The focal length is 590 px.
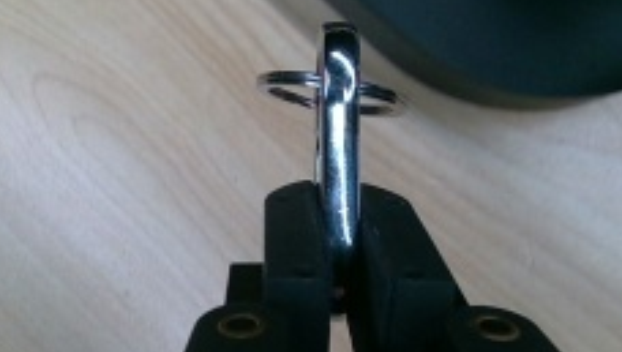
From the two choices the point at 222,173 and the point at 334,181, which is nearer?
the point at 334,181

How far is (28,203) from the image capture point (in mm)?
211

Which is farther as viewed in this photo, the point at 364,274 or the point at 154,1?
the point at 154,1

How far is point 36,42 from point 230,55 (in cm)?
7.2

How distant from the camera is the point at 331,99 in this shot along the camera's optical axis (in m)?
0.094

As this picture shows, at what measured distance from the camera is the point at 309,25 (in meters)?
0.214

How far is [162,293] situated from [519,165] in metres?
0.134

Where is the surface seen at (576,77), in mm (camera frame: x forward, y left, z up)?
(211, -91, 34)

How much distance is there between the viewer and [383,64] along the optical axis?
0.695 feet

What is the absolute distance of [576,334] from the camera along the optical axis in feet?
0.680

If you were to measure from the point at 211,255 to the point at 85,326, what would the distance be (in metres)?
0.053

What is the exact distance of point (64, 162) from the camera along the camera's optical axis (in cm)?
21.2

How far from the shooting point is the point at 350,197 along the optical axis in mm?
96

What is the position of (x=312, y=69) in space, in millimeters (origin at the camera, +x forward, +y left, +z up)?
(213, 0, 37)

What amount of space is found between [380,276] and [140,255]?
5.75 inches

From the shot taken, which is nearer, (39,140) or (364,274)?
(364,274)

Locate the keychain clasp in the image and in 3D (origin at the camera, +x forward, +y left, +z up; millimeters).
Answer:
[334, 124], at (94, -3, 8)

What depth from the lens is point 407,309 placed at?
7.9cm
